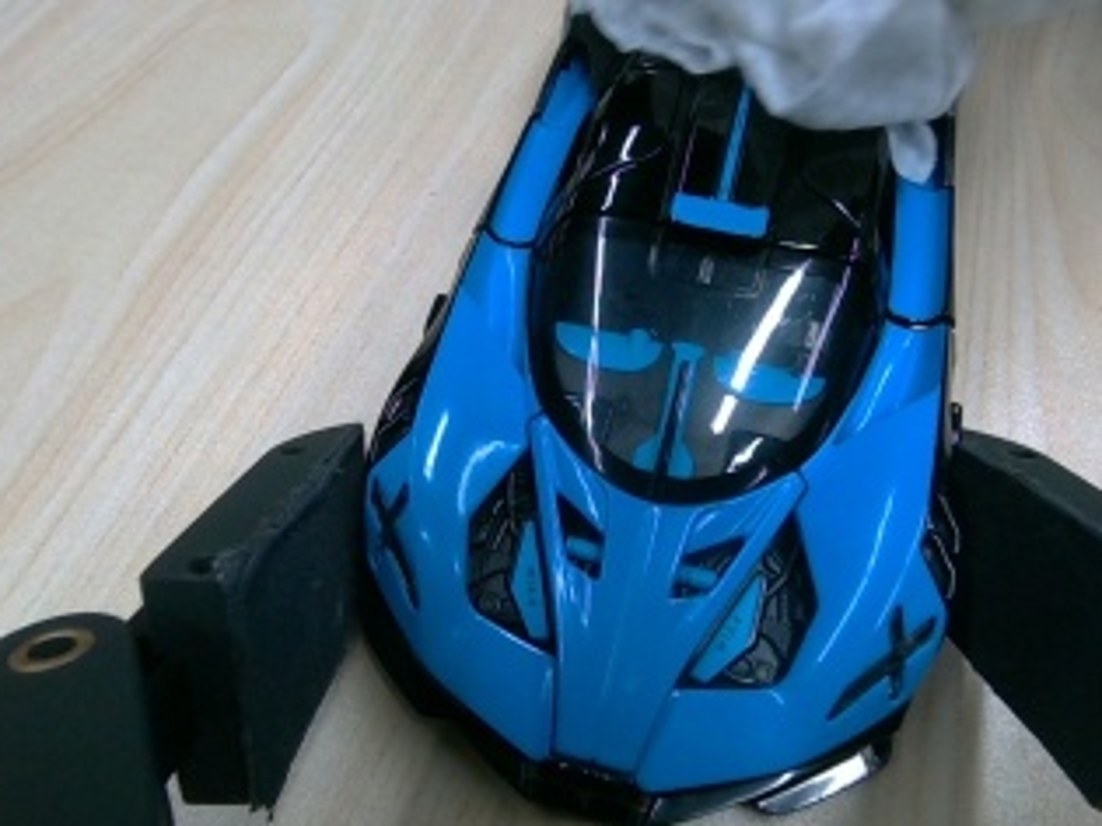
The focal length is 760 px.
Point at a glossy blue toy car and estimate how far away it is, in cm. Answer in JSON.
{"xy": [655, 565], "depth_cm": 7.5}
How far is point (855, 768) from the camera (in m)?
0.076
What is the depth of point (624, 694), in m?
0.073
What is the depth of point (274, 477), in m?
0.077
